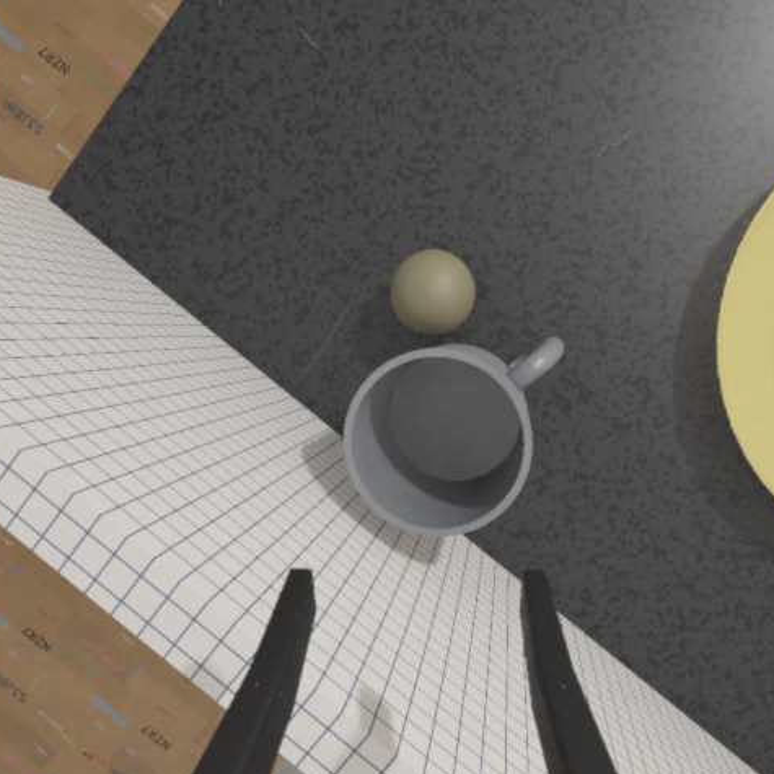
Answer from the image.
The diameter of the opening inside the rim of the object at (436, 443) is 7.0 cm.
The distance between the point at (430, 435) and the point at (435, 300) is 7.9 cm.
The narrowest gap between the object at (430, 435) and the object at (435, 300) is 0.6 cm.
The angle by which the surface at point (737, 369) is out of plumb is 62 degrees.
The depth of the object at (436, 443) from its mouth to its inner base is 9.1 cm.
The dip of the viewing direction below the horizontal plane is 79 degrees.
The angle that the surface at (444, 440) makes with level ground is 0 degrees.
